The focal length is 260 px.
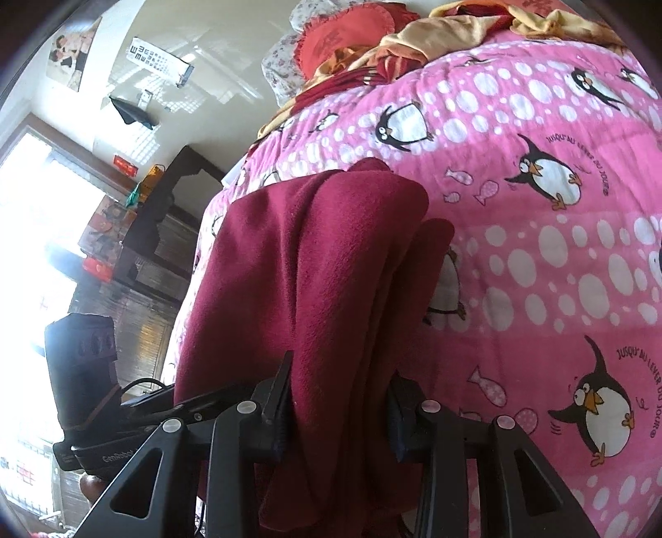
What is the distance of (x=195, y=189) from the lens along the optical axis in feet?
5.726

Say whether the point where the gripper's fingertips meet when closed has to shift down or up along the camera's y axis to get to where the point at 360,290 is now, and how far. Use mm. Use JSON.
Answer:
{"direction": "up", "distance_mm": 38}

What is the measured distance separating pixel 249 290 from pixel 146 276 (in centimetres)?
216.4

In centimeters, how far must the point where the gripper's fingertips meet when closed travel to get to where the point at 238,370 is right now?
6.4

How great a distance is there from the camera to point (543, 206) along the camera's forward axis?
0.106 meters

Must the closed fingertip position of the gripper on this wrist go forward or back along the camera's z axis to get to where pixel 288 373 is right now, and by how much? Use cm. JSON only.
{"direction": "back", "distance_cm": 3.1}

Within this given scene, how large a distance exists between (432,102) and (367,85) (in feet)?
0.499

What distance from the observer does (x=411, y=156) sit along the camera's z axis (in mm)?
180

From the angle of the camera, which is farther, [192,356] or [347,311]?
[192,356]

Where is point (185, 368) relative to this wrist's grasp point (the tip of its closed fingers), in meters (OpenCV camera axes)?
(-0.097, 0.012, 0.014)

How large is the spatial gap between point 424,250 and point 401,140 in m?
0.135

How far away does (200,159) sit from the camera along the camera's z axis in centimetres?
142.8

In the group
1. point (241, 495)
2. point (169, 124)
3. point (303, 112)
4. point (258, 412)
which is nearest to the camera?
point (241, 495)

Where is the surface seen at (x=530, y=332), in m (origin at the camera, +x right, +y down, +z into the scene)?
(0.099, 0.019, 0.099)

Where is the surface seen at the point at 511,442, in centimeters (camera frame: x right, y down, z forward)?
(5.5, 4.5, 5.4)

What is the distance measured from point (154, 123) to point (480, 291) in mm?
2004

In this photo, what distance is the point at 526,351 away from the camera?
0.097 m

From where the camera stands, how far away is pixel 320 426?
0.281 ft

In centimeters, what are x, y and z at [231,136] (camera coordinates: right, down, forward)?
(-63.4, -99.2, 129.2)

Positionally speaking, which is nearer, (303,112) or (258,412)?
(258,412)

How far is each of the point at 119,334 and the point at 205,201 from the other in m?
1.393

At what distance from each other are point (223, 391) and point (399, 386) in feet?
0.357

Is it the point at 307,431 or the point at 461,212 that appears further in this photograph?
the point at 461,212

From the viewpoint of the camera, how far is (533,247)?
0.356ft

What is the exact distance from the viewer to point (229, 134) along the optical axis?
50.42 inches

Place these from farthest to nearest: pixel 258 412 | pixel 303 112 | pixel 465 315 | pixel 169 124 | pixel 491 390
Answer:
1. pixel 169 124
2. pixel 303 112
3. pixel 465 315
4. pixel 491 390
5. pixel 258 412

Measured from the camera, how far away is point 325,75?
0.402 meters
